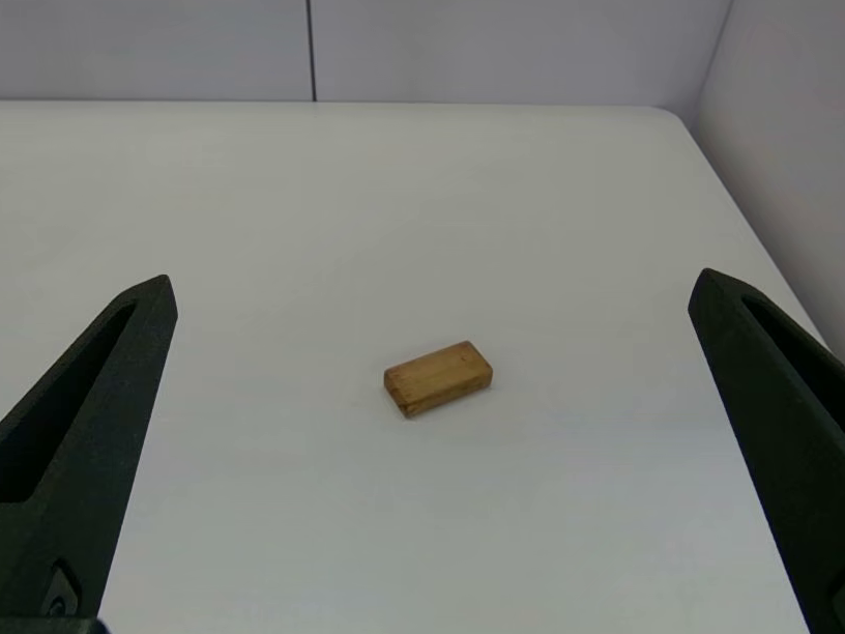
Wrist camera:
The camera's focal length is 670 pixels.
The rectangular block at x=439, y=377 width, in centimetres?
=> Probably around 3.3 cm.
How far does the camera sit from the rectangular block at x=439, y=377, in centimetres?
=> Estimated at 40.0 cm.
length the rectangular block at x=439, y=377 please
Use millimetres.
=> close to 63 mm
